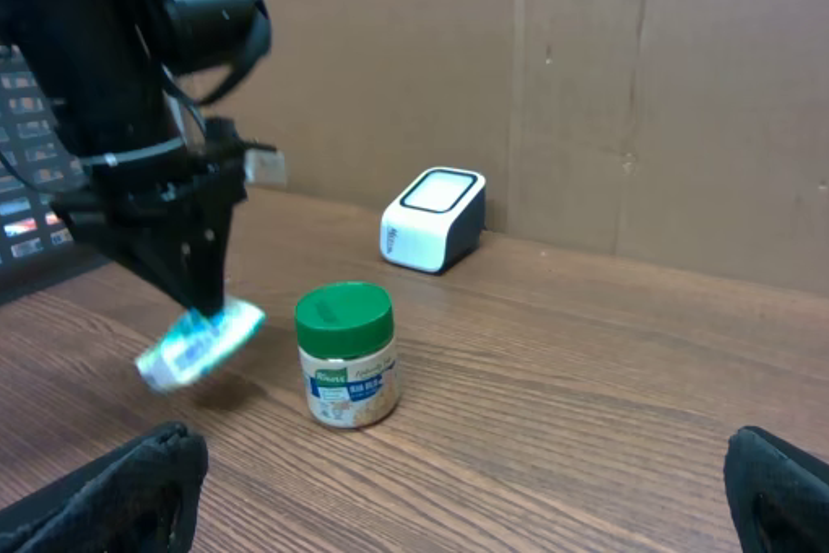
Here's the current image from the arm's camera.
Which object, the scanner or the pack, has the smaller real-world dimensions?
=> the pack
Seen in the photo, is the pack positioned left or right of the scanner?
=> left
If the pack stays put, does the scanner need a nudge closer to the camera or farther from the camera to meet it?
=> closer
